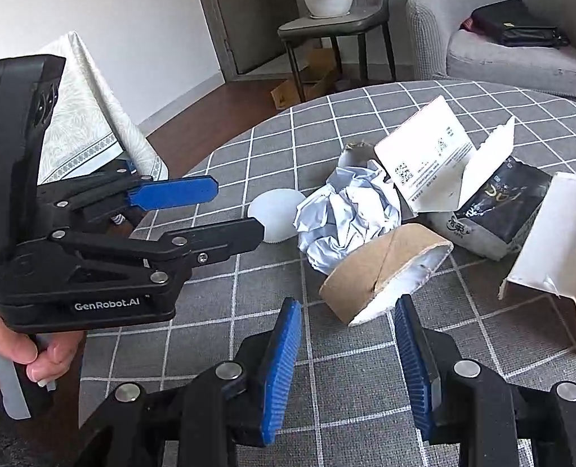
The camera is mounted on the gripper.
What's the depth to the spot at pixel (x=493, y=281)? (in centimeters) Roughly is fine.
15 centimetres

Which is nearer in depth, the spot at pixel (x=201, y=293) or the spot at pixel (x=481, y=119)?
the spot at pixel (x=201, y=293)

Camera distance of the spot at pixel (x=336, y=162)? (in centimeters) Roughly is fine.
26 centimetres

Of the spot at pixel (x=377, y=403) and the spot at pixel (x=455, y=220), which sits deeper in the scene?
the spot at pixel (x=455, y=220)

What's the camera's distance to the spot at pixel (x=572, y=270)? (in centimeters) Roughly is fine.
10 centimetres

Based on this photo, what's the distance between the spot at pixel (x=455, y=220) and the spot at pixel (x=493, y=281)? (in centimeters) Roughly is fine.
4 centimetres

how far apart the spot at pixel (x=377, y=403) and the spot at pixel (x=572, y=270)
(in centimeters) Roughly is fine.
10 centimetres

